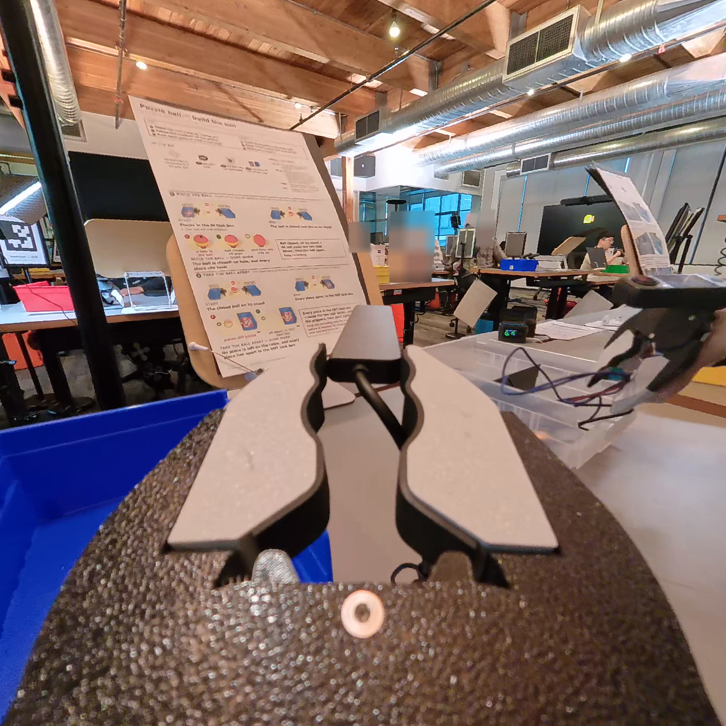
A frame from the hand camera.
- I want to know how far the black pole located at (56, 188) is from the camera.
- Approximately 65.6 cm
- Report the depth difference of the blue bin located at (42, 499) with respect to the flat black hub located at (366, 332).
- Approximately 20.1 cm
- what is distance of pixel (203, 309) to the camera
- Approximately 47.3 cm
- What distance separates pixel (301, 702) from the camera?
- Approximately 4.0 cm
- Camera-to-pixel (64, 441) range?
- Approximately 34.9 cm
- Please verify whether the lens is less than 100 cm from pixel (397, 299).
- Nope
